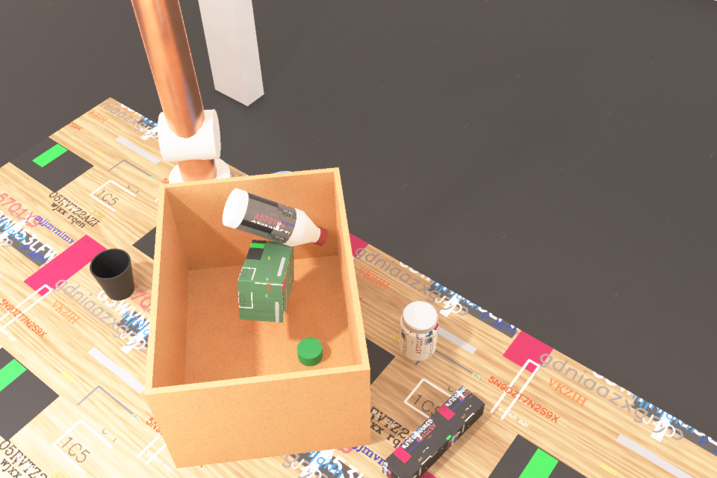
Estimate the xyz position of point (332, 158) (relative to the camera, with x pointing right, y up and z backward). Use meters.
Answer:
(-0.093, 0.289, -2.731)

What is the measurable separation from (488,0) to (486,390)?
8.430 ft

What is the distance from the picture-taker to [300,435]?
3.724 feet

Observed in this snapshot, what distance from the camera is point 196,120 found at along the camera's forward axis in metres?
1.403

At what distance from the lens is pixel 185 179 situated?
4.976 ft

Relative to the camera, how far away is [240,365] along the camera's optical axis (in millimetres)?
1281

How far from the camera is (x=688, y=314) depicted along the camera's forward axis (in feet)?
7.401

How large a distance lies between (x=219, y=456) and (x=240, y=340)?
0.224m

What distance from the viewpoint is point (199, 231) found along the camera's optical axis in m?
1.345

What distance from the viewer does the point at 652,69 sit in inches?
120.33

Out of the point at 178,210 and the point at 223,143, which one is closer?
the point at 178,210

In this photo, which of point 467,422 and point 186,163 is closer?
point 467,422

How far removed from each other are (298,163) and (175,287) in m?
1.496

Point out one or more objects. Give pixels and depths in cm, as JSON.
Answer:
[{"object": "jar", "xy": [418, 331], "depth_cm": 121.8}, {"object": "bottle", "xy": [270, 219], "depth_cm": 119.3}]

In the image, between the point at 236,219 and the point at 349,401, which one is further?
the point at 236,219

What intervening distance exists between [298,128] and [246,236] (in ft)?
5.018

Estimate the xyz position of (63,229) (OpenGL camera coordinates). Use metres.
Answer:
(-0.581, 0.018, -1.497)

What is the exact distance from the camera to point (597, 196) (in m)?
2.589
